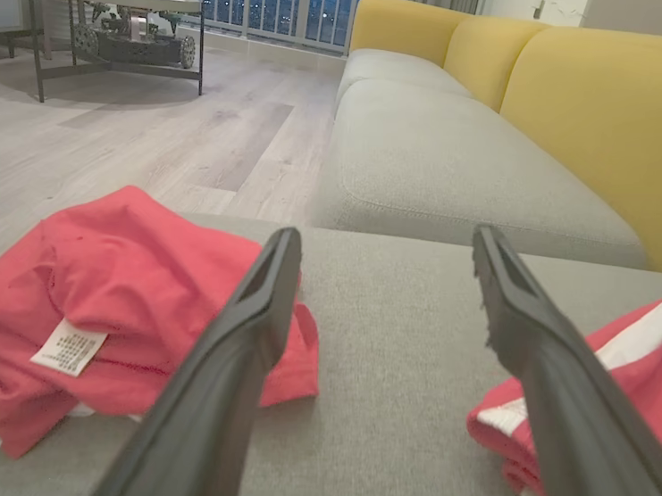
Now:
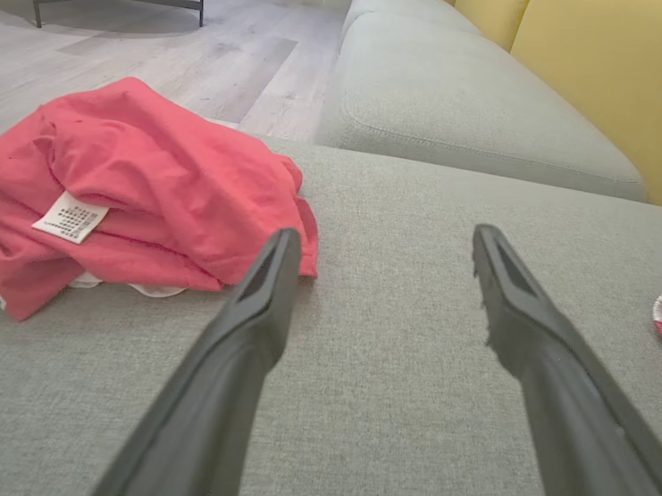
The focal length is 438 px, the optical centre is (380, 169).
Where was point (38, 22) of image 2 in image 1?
[41, 97]
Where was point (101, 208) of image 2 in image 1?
[99, 334]
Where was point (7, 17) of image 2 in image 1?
[9, 93]
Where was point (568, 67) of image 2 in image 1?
[558, 128]
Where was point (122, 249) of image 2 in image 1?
[120, 377]
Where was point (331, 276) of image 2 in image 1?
[332, 387]
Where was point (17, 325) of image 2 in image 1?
[12, 463]
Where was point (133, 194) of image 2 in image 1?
[132, 319]
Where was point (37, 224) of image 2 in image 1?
[35, 357]
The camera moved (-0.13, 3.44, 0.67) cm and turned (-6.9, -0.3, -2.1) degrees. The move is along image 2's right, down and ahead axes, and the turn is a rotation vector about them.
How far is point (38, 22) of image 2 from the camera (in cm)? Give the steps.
Same point in image 1: (41, 97)
Lens distortion: too large to triangulate
Depth ≈ 156.0 cm
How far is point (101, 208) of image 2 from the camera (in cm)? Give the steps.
Same point in image 1: (99, 334)
Lens distortion: small
Without the rotation = (99, 334) rotated by (6.9, 0.3, 2.1) degrees = (107, 266)
Disparity in y = 266 − 208 = 58 px
Pixels from centre = 266 − 169 = 97 px
Depth = (focal length × move down − pixels from centre × move ahead) ÷ disparity = (438 × 3.44 − 97 × 0.67) ÷ 58 = (1506.72 − 64.99) ÷ 58 = 1441.73 ÷ 58 = 24.9 cm
